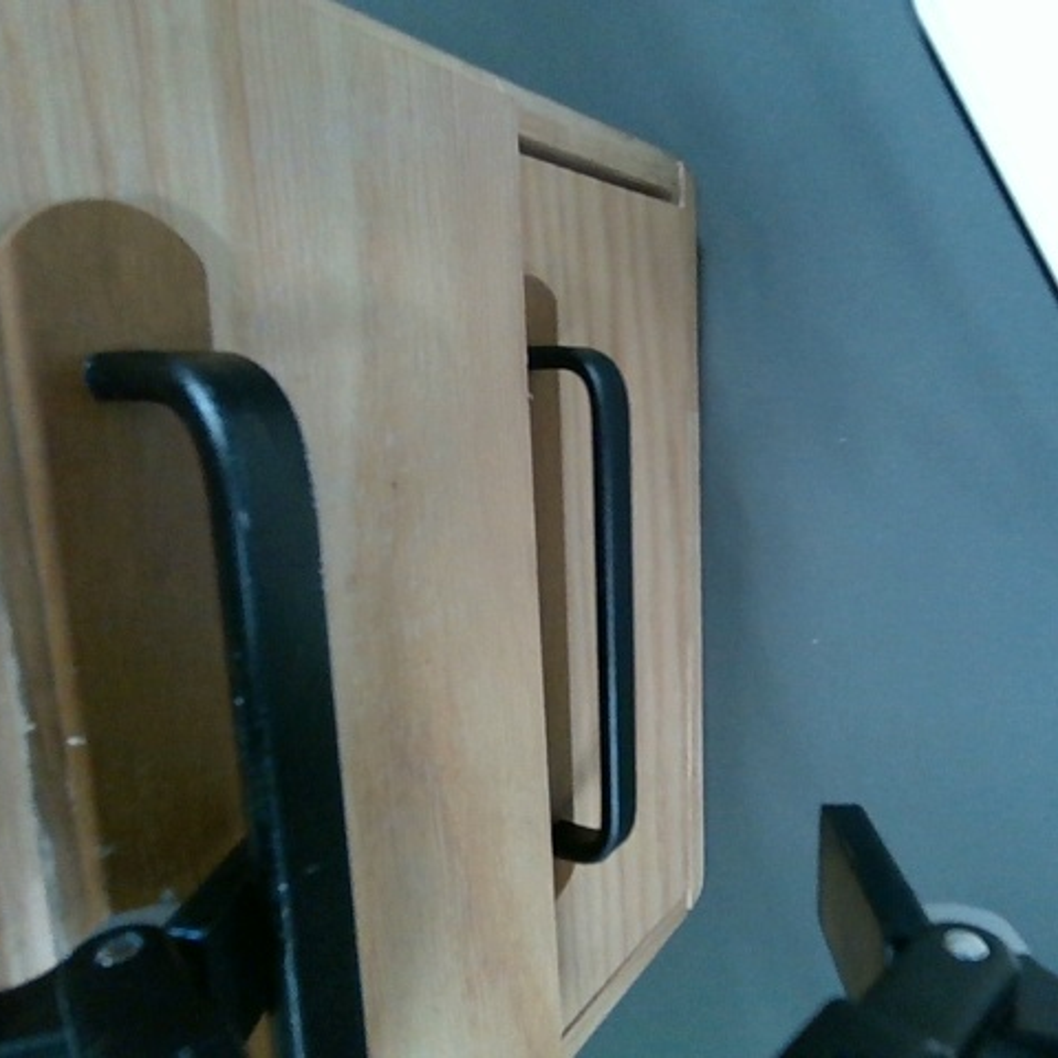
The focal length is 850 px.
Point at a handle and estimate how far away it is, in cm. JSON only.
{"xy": [236, 413], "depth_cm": 11.0}
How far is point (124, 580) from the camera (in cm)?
13.5
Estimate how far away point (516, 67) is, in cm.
39.6
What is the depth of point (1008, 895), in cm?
34.7
